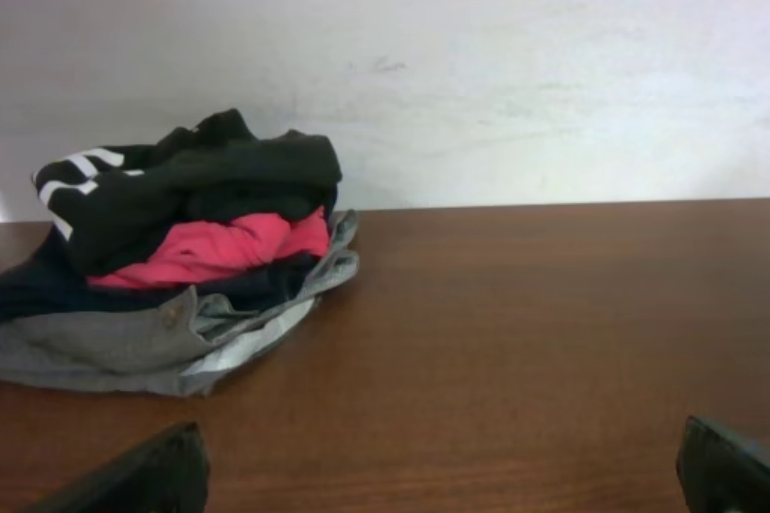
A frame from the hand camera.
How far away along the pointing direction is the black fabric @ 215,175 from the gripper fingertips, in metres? 0.294 m
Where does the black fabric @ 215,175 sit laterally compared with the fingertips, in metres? Left by 0.176 m
